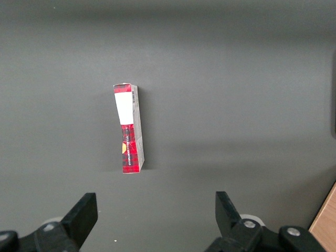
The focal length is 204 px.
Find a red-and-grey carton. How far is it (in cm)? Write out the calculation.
Position in the image: (128, 129)
Edges: (124, 83), (135, 172)
Size in the image = √((135 - 124)² + (172 - 83)²) = 90 px
True size ≈ 21.7 cm
Distance from the camera = focal length · true size / size in the image = 204 · 21.7 / 90 = 49.2 cm
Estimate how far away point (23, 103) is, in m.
0.524
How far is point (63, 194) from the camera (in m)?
0.572
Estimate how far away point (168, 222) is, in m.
0.591
